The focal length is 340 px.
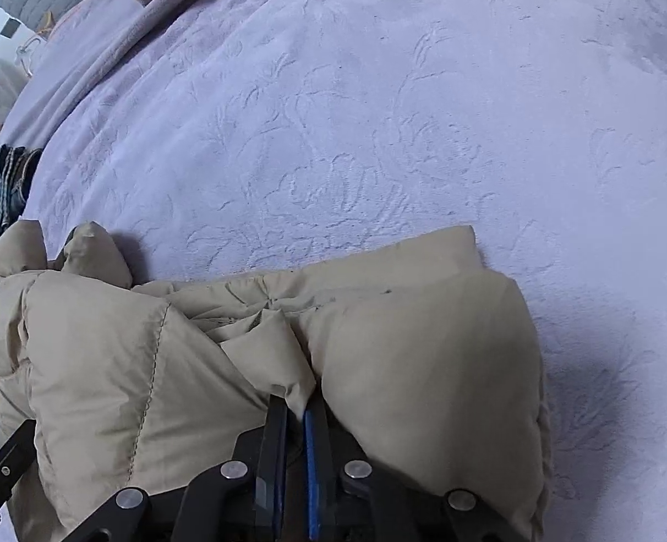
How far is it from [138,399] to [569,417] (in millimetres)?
167

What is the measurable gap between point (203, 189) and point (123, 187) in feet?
0.341

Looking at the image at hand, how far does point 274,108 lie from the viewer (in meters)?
0.197

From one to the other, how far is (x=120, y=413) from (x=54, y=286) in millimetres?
79

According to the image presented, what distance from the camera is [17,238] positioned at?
193 millimetres

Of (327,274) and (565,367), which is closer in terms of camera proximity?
(565,367)

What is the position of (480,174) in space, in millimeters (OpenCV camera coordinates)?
(67, -45, 140)

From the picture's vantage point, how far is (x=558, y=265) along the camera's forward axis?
11.8cm

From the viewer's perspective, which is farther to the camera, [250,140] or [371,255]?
[250,140]

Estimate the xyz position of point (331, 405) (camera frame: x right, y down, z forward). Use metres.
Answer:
(0.000, 0.041, 0.099)

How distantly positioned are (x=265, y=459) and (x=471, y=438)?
58mm

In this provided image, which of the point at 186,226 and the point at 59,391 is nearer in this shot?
the point at 59,391

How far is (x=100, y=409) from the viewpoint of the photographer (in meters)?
0.100

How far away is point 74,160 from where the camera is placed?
30.8 cm

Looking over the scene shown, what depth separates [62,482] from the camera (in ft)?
0.311

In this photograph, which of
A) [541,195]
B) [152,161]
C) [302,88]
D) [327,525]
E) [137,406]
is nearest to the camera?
[327,525]

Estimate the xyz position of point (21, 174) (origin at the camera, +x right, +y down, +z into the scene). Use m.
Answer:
(-0.536, -0.204, 0.393)

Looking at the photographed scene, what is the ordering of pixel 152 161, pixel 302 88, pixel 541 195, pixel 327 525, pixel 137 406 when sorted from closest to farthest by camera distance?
1. pixel 327 525
2. pixel 137 406
3. pixel 541 195
4. pixel 302 88
5. pixel 152 161

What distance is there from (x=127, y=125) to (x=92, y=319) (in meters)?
0.253

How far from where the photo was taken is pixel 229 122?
0.689ft

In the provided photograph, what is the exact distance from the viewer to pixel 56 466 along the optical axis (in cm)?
9.8

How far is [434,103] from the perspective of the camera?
157 mm

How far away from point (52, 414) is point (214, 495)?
4.46 inches
